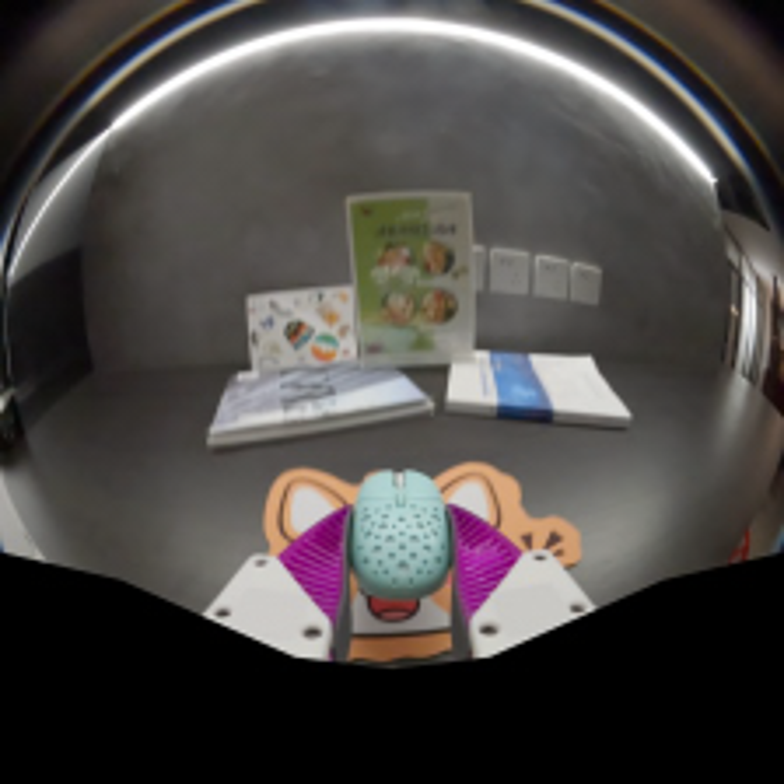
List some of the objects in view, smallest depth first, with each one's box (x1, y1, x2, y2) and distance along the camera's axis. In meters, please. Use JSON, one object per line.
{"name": "orange cartoon mouse pad", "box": [262, 462, 581, 662], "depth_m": 0.266}
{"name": "white paperback book", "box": [206, 368, 434, 448], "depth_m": 0.411}
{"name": "white and blue book", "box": [444, 350, 634, 427], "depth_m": 0.462}
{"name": "green menu sign", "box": [346, 192, 476, 364], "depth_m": 0.485}
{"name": "white wall socket", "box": [490, 248, 532, 294], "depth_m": 0.557}
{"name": "white wall socket", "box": [536, 256, 570, 301], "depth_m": 0.558}
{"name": "white patterned card", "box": [248, 287, 357, 371], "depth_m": 0.559}
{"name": "white wall socket", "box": [570, 262, 602, 304], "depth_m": 0.564}

